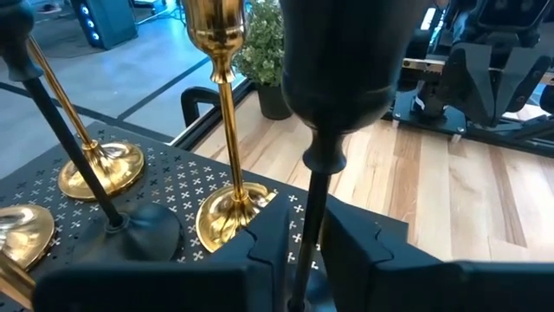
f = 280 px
Seen from the camera, the black candle stick holder @ (333, 79) lies at a depth of 0.056 meters.
Seen from the camera, the gold candle stick holder @ (231, 132) lies at a depth of 0.154 meters.
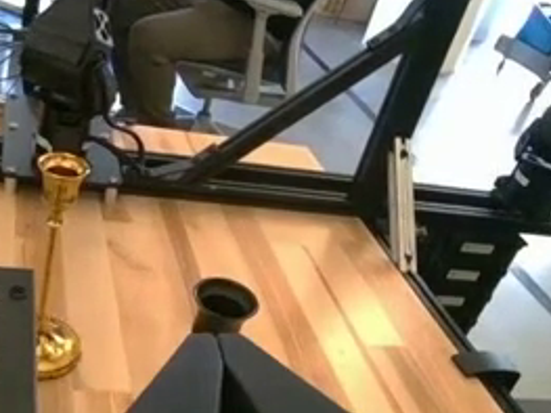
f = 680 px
Seen from the camera, the spot at pixel (441, 242) lies at a depth of 0.948 meters.
Seen from the camera, the spot at pixel (183, 411) lies at a depth of 0.075 meters.
